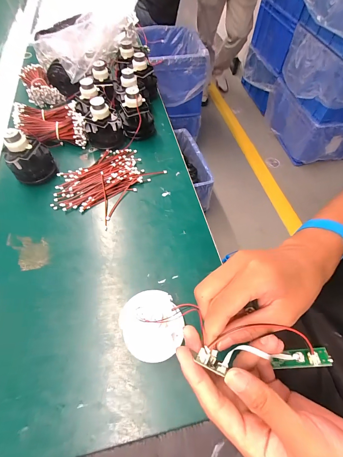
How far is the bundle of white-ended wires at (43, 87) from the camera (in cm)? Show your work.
Edge pixels: (23, 67), (53, 106)
Actual span ~ 11.6 cm
Span in pixels = sqrt((53 - 23)**2 + (106 - 67)**2) = 49 px
Focal length ~ 230 px
Distance = focal length * actual span / span in pixels = 230 * 11.6 / 49 = 54.4 cm
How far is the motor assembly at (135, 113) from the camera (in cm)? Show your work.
Edge pixels: (127, 87), (143, 140)
Actual span ~ 10.6 cm
Span in pixels = sqrt((143 - 127)**2 + (140 - 87)**2) = 55 px
Distance = focal length * actual span / span in pixels = 230 * 10.6 / 55 = 44.3 cm
